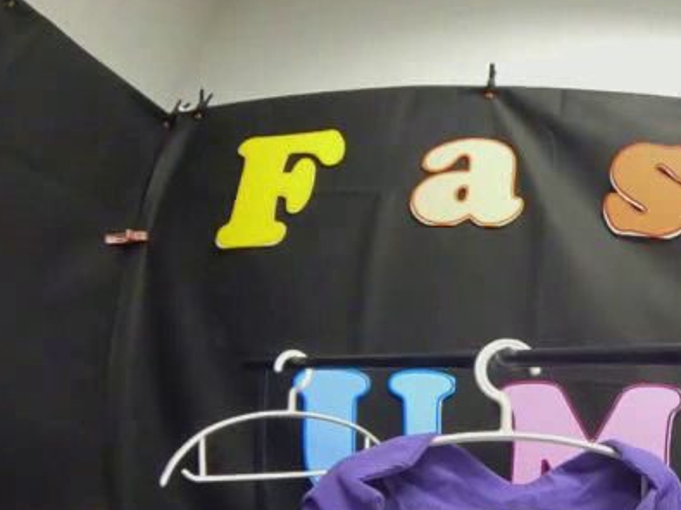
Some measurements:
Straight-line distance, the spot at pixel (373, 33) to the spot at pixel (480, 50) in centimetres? 39.3 cm
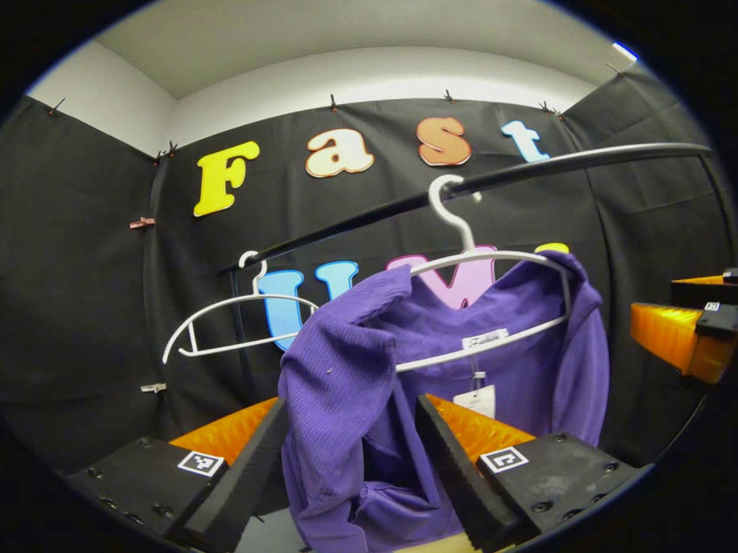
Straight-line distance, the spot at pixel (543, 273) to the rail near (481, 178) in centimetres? 14.1 cm
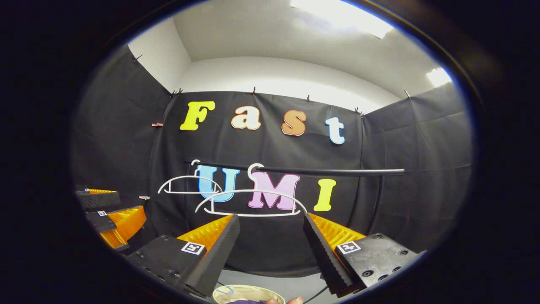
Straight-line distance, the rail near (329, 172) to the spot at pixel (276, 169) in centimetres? 14.7 cm
